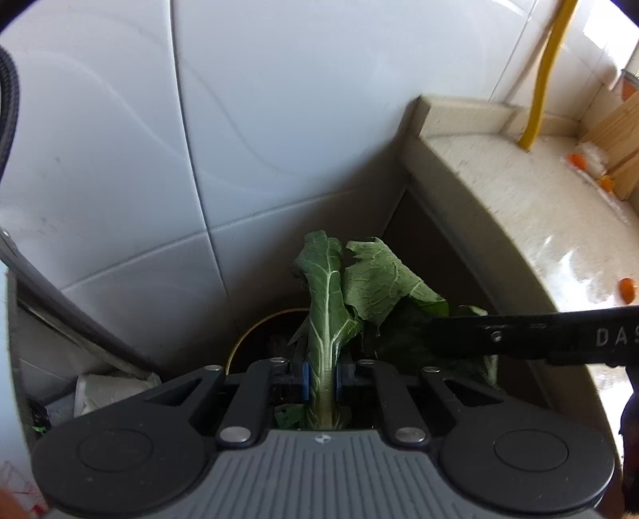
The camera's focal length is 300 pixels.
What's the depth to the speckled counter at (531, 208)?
21.6 cm
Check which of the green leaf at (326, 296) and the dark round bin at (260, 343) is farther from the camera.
the dark round bin
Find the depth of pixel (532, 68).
23.1 cm
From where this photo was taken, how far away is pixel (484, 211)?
20.6 cm
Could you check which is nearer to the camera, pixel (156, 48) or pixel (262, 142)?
pixel (156, 48)
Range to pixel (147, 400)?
6.7 cm
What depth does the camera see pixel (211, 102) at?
15.3 cm
